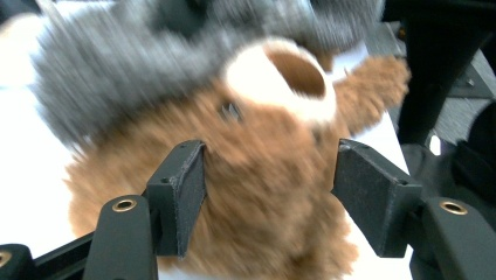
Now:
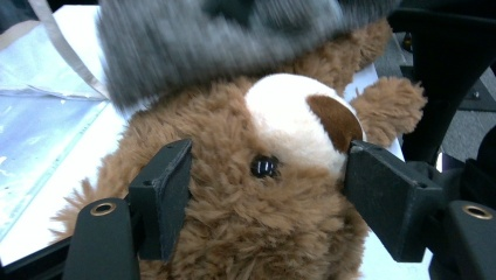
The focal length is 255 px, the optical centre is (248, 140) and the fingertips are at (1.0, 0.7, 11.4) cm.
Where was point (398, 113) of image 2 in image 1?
[383, 82]
